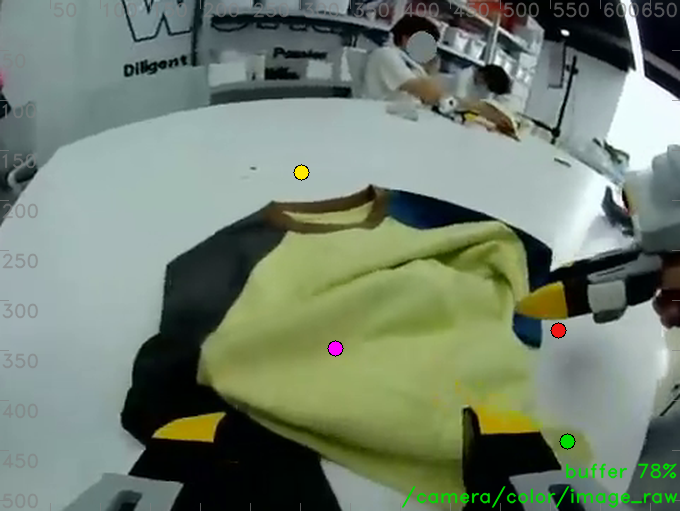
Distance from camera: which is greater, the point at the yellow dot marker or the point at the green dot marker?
The point at the yellow dot marker
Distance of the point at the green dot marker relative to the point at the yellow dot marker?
44.3cm
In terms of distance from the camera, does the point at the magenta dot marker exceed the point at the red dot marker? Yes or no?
No
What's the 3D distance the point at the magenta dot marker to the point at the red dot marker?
23.0cm
